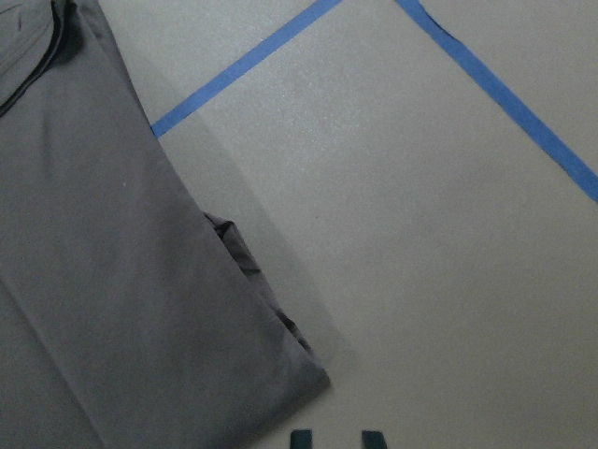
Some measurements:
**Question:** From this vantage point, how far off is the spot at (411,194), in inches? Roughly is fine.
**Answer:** It's 9 in away.

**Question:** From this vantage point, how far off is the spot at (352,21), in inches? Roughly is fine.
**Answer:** It's roughly 10 in from the lens.

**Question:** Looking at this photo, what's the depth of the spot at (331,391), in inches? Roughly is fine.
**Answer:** It's 8 in away.

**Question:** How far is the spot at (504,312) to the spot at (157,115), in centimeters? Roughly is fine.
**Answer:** They're about 22 cm apart.

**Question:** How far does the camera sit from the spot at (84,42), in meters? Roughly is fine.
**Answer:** It's roughly 0.28 m from the lens.

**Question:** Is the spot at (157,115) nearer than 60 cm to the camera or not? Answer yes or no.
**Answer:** Yes

